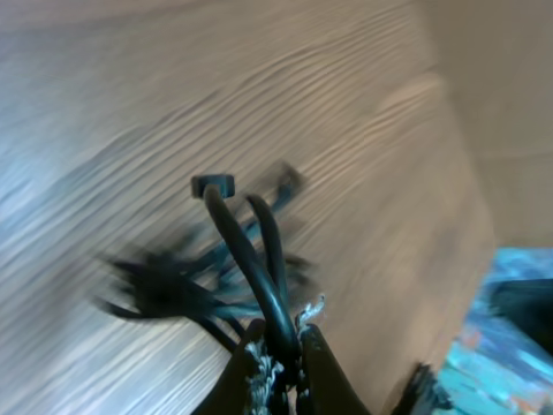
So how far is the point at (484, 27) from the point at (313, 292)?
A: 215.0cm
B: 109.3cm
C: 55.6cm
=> C
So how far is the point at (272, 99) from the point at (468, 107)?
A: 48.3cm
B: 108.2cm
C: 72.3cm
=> A
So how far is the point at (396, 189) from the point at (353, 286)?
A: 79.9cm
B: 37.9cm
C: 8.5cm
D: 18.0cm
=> D
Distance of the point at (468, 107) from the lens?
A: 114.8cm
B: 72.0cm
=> B
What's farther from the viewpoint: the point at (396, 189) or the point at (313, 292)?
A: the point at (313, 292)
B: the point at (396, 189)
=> B
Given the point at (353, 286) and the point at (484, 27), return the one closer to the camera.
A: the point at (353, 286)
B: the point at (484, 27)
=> A
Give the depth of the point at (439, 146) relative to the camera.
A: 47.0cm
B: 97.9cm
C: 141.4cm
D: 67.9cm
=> D
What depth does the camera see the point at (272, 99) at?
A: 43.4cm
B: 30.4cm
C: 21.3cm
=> A
